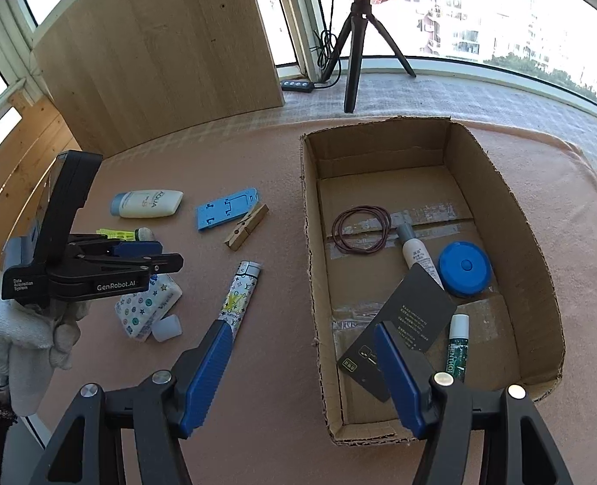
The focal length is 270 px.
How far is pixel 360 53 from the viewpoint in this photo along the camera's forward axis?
1.018 ft

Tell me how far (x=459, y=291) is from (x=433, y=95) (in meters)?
0.350

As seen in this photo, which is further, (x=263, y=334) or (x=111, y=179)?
(x=111, y=179)

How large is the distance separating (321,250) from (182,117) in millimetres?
407

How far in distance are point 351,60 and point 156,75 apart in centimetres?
33.9

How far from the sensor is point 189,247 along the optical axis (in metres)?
0.288

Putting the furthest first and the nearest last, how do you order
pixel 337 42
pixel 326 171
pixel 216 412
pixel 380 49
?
pixel 380 49, pixel 337 42, pixel 326 171, pixel 216 412

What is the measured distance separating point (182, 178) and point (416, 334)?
1.177ft

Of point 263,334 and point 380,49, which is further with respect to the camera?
point 380,49

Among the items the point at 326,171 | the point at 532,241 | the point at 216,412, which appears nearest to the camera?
the point at 532,241

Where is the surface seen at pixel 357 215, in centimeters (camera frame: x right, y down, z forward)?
(5.6, -2.6, 25.1)

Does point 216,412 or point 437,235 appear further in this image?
point 437,235

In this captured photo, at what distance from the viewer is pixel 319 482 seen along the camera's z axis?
0.142m

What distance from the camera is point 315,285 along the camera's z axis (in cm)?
17.3

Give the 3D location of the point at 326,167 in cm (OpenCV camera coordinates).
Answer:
(2.9, -8.0, 27.7)

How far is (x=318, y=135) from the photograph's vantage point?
9.66 inches

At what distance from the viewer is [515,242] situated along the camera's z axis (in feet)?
0.531

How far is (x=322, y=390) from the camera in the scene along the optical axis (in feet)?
0.417

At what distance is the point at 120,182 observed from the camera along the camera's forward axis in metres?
0.425

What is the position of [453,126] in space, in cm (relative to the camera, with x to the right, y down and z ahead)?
(15.8, -12.1, 22.3)

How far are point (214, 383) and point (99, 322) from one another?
29.5 centimetres

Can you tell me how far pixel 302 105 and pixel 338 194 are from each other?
0.222 m

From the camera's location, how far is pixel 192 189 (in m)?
0.343
